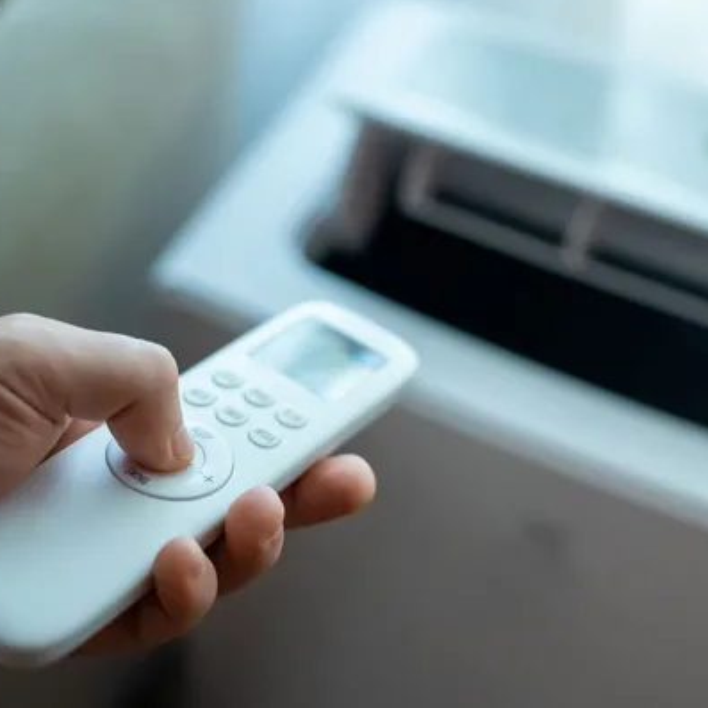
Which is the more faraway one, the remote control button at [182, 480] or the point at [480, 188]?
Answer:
Between the remote control button at [182, 480] and the point at [480, 188], the greater distance from the camera belongs to the point at [480, 188].
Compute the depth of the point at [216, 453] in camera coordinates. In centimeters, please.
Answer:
The point at [216, 453] is at a depth of 51.8 cm.
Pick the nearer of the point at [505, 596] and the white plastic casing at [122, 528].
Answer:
The point at [505, 596] and the white plastic casing at [122, 528] differ in depth, and the closer of them is the white plastic casing at [122, 528].
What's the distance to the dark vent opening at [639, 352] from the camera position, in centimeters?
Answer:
The range from the camera to the dark vent opening at [639, 352] is 66.7 cm.
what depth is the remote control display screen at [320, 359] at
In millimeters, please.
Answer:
Seen from the camera, the remote control display screen at [320, 359] lies at a depth of 557 mm.
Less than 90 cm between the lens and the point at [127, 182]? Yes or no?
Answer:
Yes
